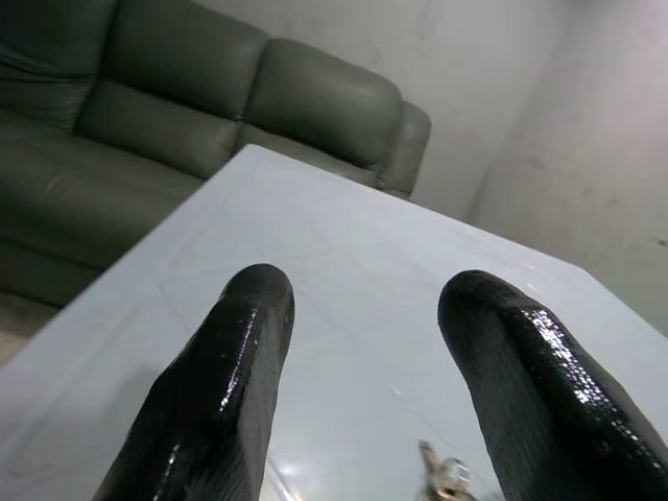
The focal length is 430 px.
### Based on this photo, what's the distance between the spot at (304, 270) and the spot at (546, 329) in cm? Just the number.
34

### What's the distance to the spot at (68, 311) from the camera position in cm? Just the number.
24

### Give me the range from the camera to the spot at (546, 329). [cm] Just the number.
7

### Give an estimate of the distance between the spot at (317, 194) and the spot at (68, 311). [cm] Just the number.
47

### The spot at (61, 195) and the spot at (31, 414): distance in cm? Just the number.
93

